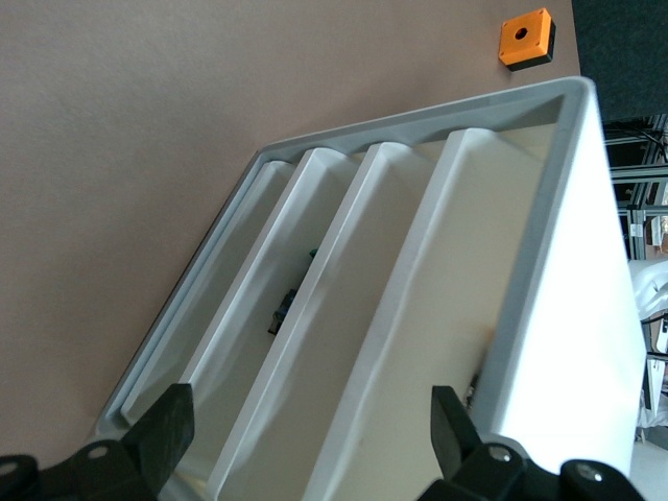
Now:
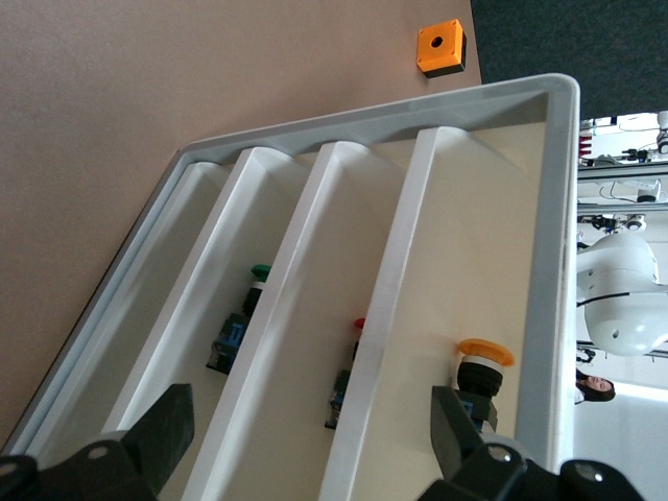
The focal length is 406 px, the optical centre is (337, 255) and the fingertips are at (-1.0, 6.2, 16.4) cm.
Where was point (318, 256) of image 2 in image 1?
[359, 245]
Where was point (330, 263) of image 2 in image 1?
[370, 252]
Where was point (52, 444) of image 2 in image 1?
[145, 390]
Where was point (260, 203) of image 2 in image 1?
[321, 194]
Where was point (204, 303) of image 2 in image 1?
[266, 281]
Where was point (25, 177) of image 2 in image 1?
[141, 175]
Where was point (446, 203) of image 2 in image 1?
[473, 197]
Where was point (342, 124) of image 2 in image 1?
[388, 127]
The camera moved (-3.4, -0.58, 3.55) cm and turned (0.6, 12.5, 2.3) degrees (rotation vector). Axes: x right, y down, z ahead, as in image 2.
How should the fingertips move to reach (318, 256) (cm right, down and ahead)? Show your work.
In image 1: (359, 245)
Lens distortion: small
Corrected for the turn = (359, 245) rotated by (-0.6, -12.5, -2.3) degrees = (269, 250)
Disparity in x = 269 - 318 = -49 px
Pixels from centre = 269 - 337 = -68 px
Depth = (focal length * move right - pixels from centre * move ahead) / disparity = (406 * (-3.4) - (-68) * 3.55) / (-49) = (-1380.4 - (-241.4)) / (-49) = -1139 / (-49) = 23.2 cm
Right of the camera = (x - centre x) * depth / focal length = (318 - 337) * 23.2 / 406 = -1.1 cm
Down from the camera = (y - centre y) * depth / focal length = (256 - 255) * 23.2 / 406 = 0.1 cm
Offset = (right, down, depth) - fingertips = (-1.1, 0.1, 23.2) - (-1.0, 6.2, 16.4) = (-0.1, -6.1, 6.8) cm
Between the fingers? no
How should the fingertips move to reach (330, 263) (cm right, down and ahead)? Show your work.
In image 1: (370, 252)
Lens distortion: small
Corrected for the turn = (370, 252) rotated by (-0.6, -12.5, -2.3) degrees = (281, 257)
Disparity in x = 281 - 330 = -49 px
Pixels from centre = 281 - 337 = -56 px
Depth = (focal length * move right - pixels from centre * move ahead) / disparity = (406 * (-3.4) - (-56) * 3.55) / (-49) = (-1380.4 - (-198.8)) / (-49) = -1181.6 / (-49) = 24.1 cm
Right of the camera = (x - centre x) * depth / focal length = (330 - 337) * 24.1 / 406 = -0.4 cm
Down from the camera = (y - centre y) * depth / focal length = (263 - 255) * 24.1 / 406 = 0.5 cm
Offset = (right, down, depth) - fingertips = (-0.4, 0.5, 24.1) - (-1.0, 6.2, 16.4) = (0.6, -5.7, 7.7) cm
Between the fingers? no
